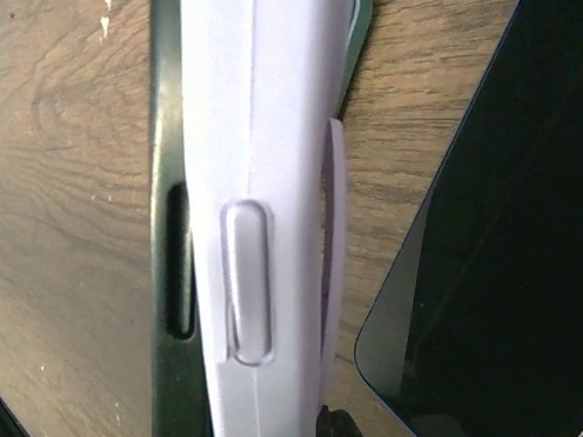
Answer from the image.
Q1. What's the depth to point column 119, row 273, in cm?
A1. 33.0 cm

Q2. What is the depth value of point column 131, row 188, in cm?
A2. 32.1 cm

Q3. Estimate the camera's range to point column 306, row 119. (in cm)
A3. 4.5 cm

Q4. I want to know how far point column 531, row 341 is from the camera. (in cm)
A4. 13.4 cm

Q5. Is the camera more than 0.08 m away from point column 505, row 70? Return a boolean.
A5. true

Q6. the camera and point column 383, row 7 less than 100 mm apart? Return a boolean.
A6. false

